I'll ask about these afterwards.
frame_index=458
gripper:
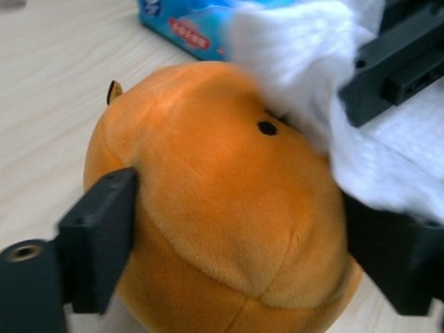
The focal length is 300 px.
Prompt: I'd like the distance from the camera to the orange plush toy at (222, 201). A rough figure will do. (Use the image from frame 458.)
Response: 77 millimetres, roughly.

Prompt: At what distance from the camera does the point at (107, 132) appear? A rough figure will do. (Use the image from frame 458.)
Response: Roughly 96 millimetres from the viewpoint.

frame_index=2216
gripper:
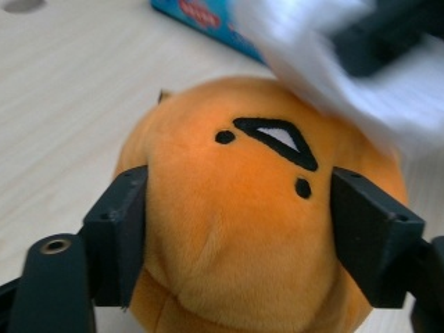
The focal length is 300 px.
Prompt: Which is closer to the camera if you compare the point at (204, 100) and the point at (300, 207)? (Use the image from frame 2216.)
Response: The point at (300, 207), it seems.

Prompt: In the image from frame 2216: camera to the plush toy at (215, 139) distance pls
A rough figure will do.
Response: I'd estimate 94 millimetres.

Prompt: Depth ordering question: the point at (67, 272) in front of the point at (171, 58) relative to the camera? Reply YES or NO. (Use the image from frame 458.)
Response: YES

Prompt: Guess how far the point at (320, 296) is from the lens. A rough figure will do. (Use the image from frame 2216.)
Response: I'd estimate 83 millimetres.

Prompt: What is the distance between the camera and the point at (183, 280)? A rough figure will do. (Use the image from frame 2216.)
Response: The point at (183, 280) sits about 78 millimetres away.

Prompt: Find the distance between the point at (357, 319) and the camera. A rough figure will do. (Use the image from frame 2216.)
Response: 92 millimetres.

